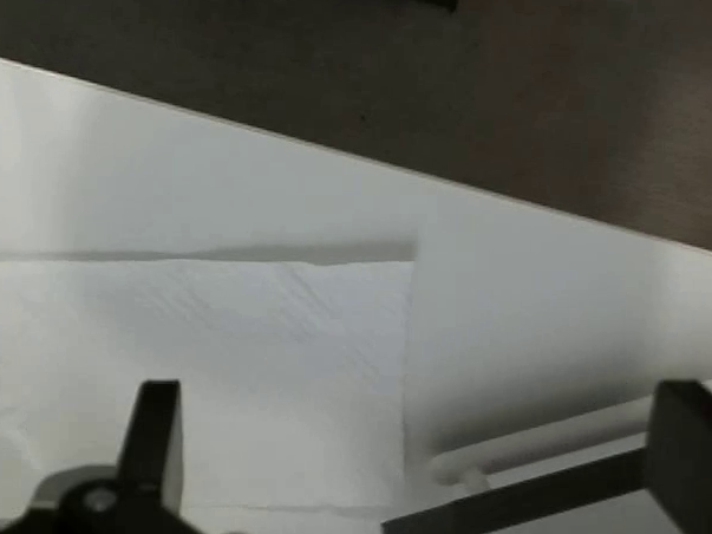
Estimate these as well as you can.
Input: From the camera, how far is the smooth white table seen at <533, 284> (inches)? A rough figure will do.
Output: 21 in
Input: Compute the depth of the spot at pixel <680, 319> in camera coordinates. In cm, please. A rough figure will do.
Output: 55 cm
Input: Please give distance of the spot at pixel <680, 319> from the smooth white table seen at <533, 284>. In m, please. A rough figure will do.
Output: 0.10 m
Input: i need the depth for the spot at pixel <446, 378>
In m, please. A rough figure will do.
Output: 0.52 m
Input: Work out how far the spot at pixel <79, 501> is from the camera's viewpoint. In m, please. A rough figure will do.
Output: 0.11 m
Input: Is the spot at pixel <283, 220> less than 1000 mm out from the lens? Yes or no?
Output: yes
